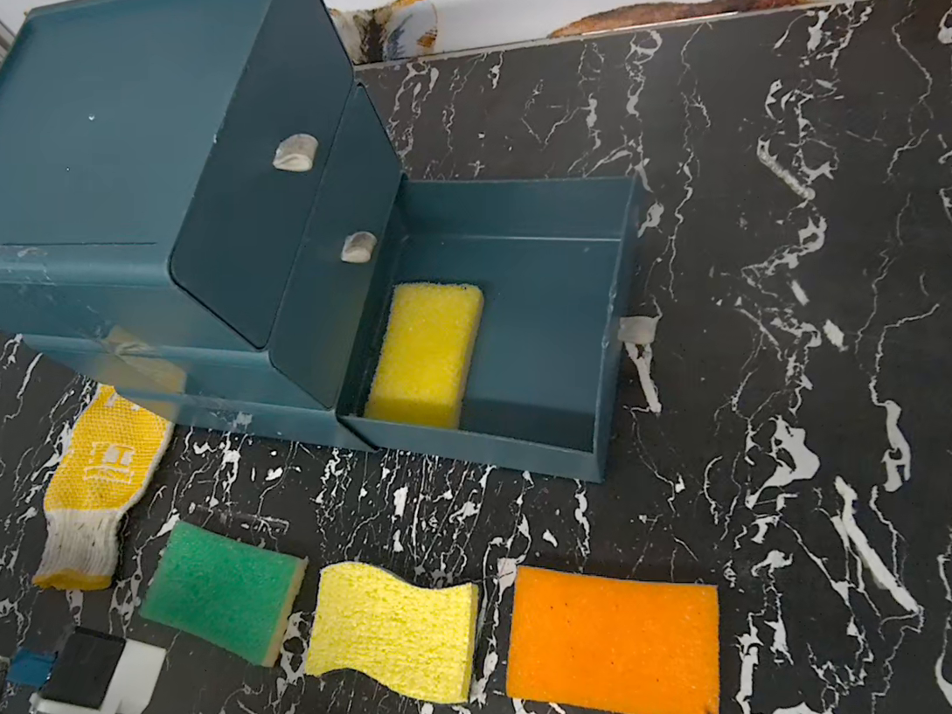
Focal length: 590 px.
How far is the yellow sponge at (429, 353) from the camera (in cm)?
46.4
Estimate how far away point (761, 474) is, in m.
0.359
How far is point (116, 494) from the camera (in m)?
0.497
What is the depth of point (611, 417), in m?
0.393
